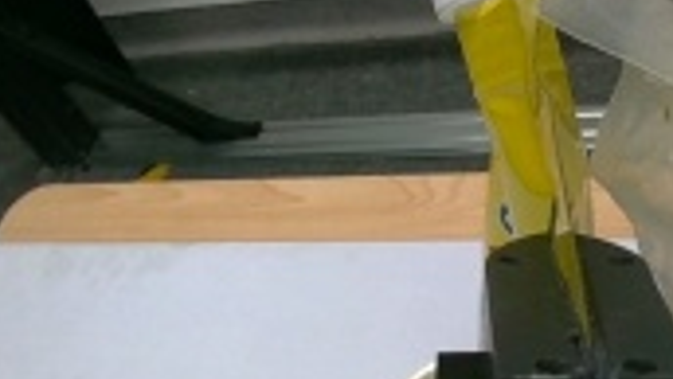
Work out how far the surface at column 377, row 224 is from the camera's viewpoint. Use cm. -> Close to 47.5 cm.
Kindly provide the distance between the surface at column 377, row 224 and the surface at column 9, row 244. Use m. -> Close to 0.229 m.
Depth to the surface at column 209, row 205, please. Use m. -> 0.535 m, roughly.
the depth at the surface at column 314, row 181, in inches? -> 20.4 in or so.
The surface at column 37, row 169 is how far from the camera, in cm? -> Approximately 163.9 cm.
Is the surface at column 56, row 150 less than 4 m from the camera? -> Yep.
